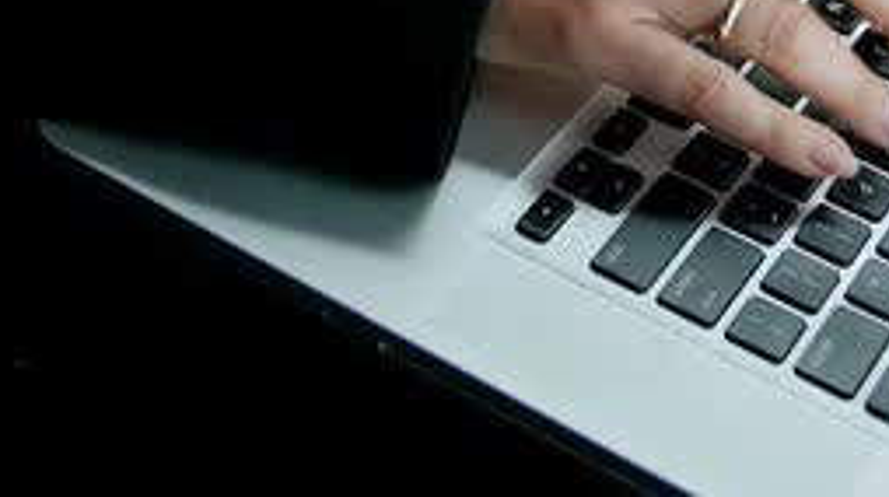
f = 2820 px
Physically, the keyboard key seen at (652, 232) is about 42 millimetres in length.
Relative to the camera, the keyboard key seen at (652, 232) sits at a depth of 963 millimetres.
